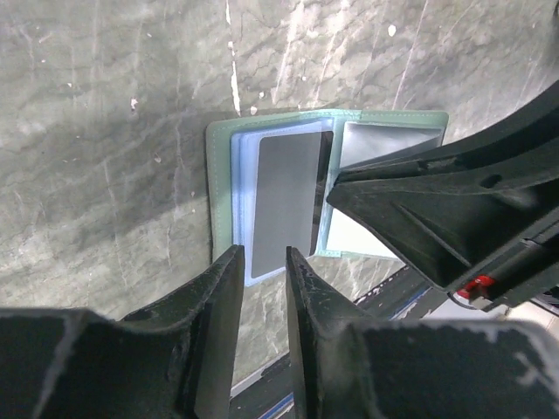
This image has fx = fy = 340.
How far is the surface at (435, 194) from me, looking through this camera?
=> About 164 millimeters.
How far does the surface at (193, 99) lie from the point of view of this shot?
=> About 153 millimeters.
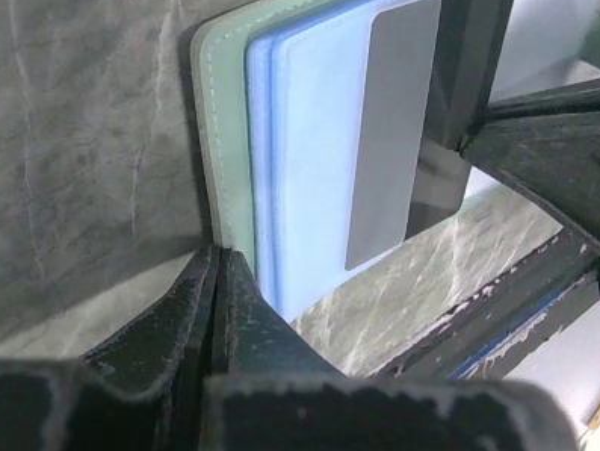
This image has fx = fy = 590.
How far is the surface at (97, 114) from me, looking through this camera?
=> About 116 millimeters.
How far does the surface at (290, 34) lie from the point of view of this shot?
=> About 123 millimeters.
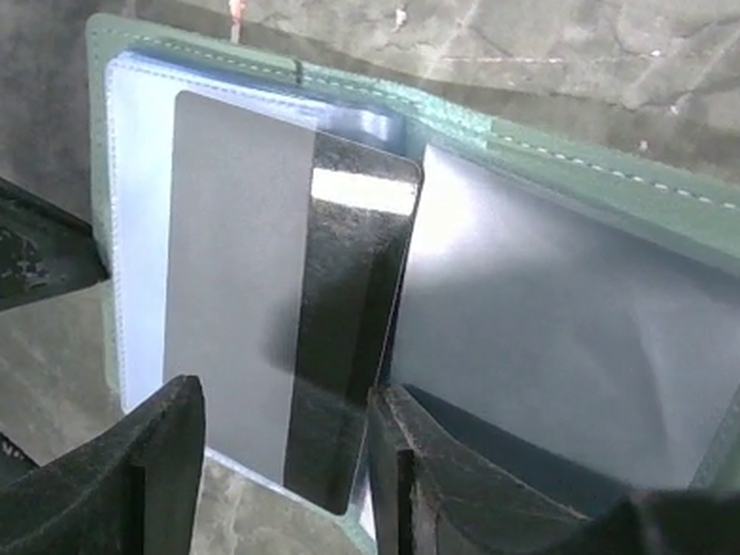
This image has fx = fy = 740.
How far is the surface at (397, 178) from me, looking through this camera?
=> About 130 millimeters.
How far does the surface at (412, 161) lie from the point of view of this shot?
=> About 128 millimeters.
